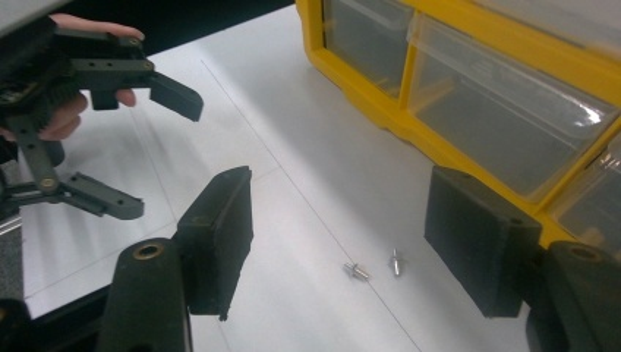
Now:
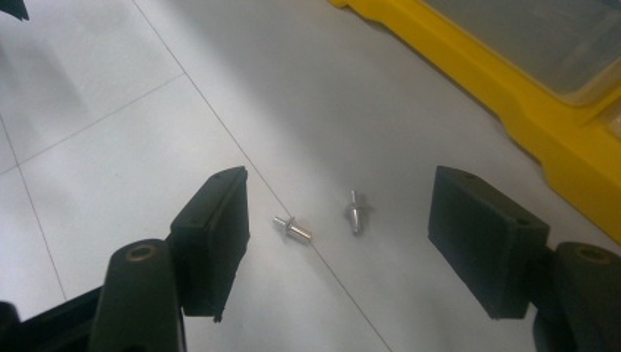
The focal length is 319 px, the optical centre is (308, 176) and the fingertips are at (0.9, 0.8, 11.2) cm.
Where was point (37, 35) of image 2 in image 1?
[183, 135]
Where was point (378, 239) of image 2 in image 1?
[411, 280]
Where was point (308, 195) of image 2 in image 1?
[365, 250]
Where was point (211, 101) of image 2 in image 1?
[298, 186]
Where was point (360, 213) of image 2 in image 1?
[399, 263]
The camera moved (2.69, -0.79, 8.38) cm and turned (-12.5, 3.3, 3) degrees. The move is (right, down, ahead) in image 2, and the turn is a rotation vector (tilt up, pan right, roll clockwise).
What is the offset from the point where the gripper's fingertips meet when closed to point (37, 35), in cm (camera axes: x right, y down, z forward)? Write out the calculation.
Same point in image 1: (183, 135)
Lens distortion: small
With the camera's turn undone = (183, 135) rotated by (12.5, -3.3, -3) degrees = (150, 67)
Parallax in x = 150 - 37 = 113 px
Pixels from centre = 150 - 308 = -158 px
Depth = (focal length · move right - pixels from centre · move ahead) / parallax = (319 · 2.69 - (-158) · 8.38) / 113 = (858.11 - (-1324.04)) / 113 = 2182.15 / 113 = 19.3 cm
Right of the camera ≈ -16.6 cm
Down from the camera ≈ -8.6 cm
From the fingertips = (right, down, depth) - fingertips = (-16.6, -8.6, 19.3) - (0.9, 0.8, 11.2) = (-17.5, -9.4, 8.1) cm
Between the fingers? no
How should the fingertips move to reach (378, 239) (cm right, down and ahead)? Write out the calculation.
Same point in image 1: (411, 280)
Lens distortion: small
With the camera's turn undone = (411, 280) rotated by (12.5, -3.3, -3) degrees = (390, 201)
Parallax in y = 201 - 239 = -38 px
Pixels from centre = 201 - 176 = 25 px
Depth = (focal length · move down - pixels from centre · move ahead) / parallax = (319 · (-0.79) - 25 · 8.38) / (-38) = (-252.01 - 209.5) / (-38) = -461.51 / (-38) = 12.1 cm
Right of the camera = (x - centre x) · depth / focal length = (378 - 308) · 12.1 / 319 = 2.7 cm
Down from the camera = (y - centre y) · depth / focal length = (239 - 176) · 12.1 / 319 = 2.4 cm
From the fingertips = (right, down, depth) - fingertips = (2.7, 2.4, 12.1) - (0.9, 0.8, 11.2) = (1.8, 1.6, 0.9) cm
Between the fingers? no
